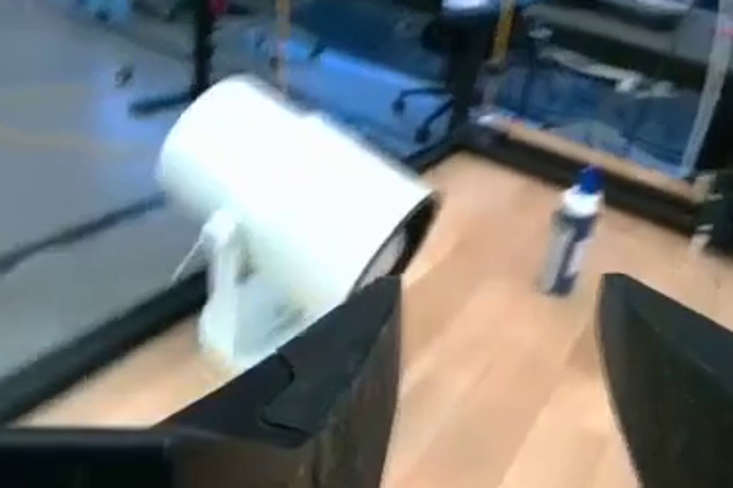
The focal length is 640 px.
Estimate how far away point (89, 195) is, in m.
2.205
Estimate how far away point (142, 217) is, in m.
2.184
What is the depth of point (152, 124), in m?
2.760
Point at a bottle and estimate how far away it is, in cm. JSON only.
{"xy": [582, 197], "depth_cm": 53.6}
